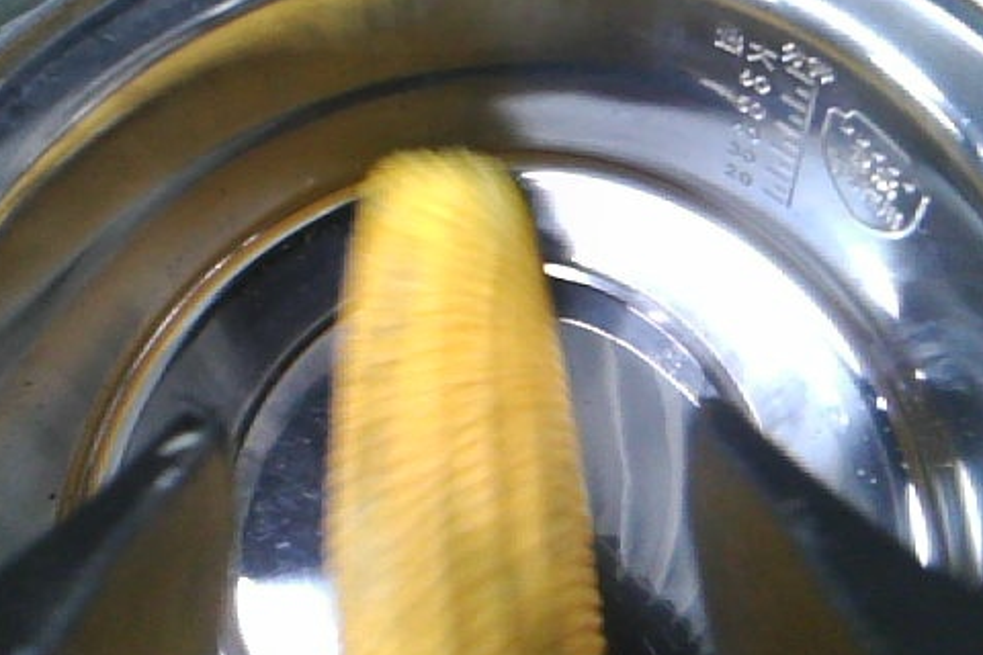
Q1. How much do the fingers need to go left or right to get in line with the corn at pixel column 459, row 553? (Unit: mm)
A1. right by 1 mm

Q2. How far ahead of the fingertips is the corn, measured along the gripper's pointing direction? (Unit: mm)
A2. about 40 mm

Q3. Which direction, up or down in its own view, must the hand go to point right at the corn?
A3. down

